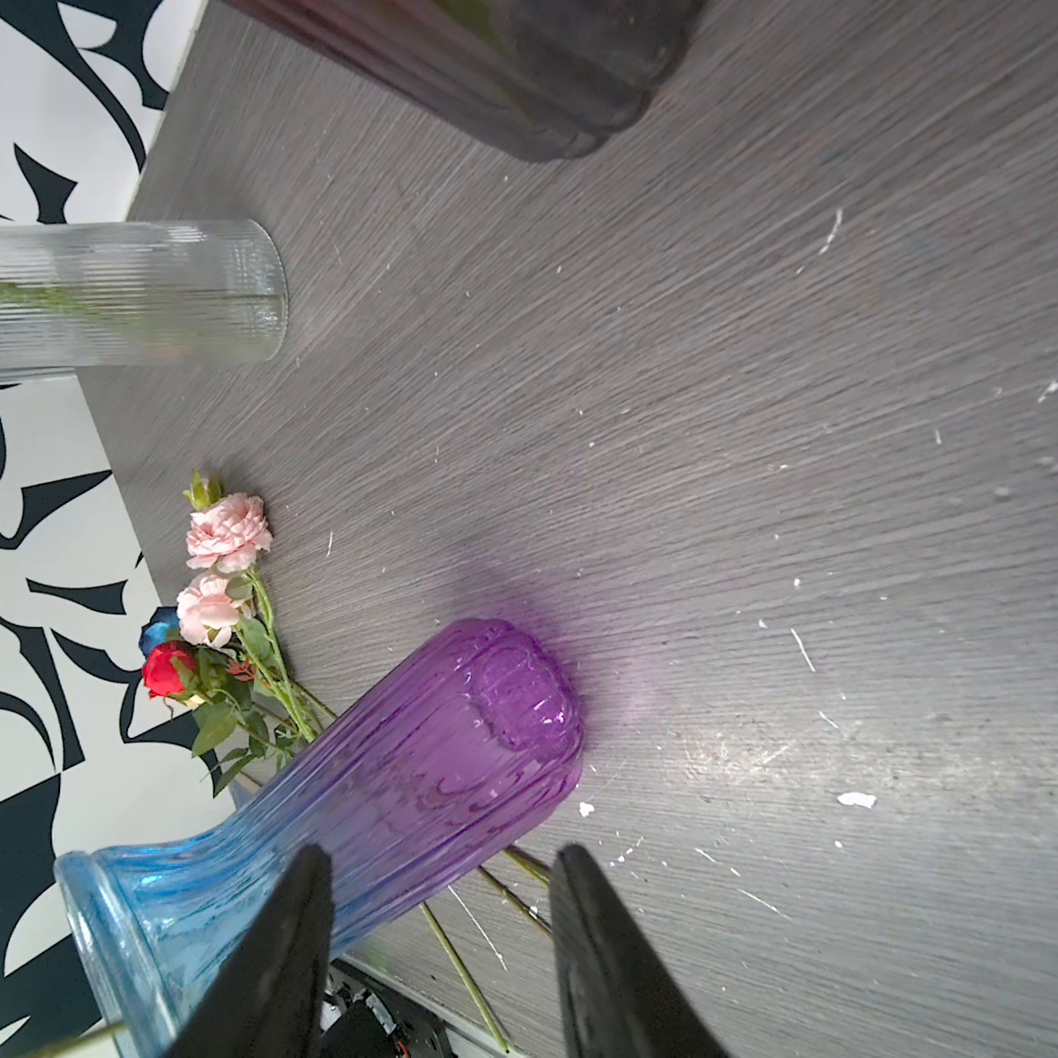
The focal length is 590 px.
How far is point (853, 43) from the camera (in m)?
0.173
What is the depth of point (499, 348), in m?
0.290
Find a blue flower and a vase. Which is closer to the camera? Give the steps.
Blue flower: at (161, 626), depth ≈ 62.5 cm
Vase: at (379, 809), depth ≈ 24.7 cm
Comparison: 24.7 < 62.5
Answer: vase
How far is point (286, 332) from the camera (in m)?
0.412
